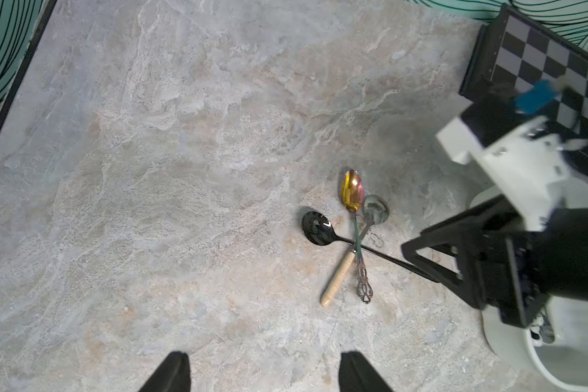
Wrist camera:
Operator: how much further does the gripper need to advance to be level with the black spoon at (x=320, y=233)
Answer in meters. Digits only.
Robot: 0.230
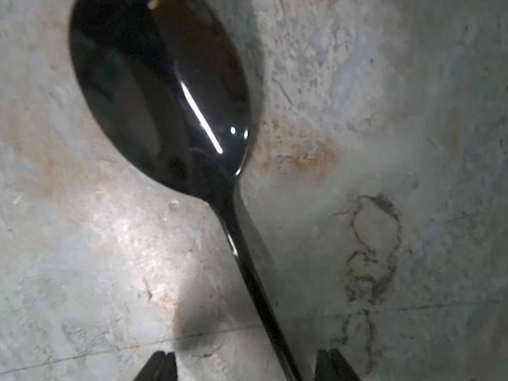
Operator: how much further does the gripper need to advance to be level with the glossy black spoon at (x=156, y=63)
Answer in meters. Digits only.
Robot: 0.018
